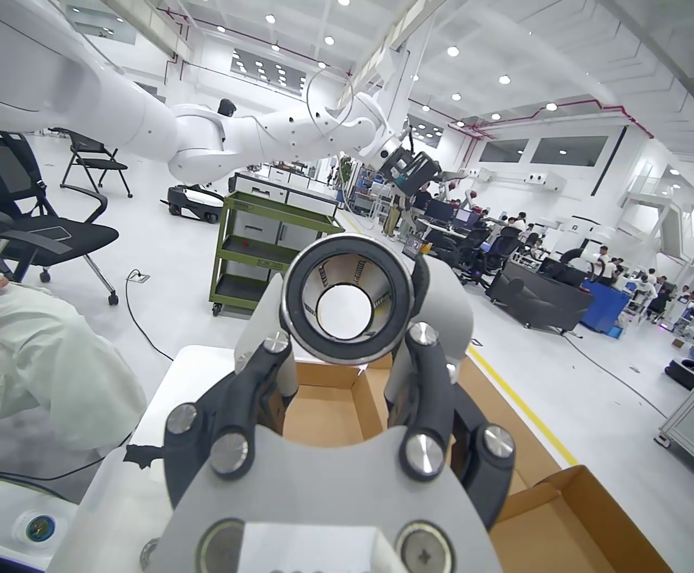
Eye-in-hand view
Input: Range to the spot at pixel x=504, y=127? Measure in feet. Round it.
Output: 20 ft
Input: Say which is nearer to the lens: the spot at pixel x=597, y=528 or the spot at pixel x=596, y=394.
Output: the spot at pixel x=597, y=528
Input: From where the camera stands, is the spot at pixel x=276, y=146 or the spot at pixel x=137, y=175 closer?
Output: the spot at pixel x=276, y=146
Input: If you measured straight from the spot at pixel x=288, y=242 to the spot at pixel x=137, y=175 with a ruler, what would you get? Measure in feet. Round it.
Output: 14 ft
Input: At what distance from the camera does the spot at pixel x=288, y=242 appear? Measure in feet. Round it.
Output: 6 ft
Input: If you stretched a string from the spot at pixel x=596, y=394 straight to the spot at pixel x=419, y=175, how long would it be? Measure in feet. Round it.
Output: 10 ft
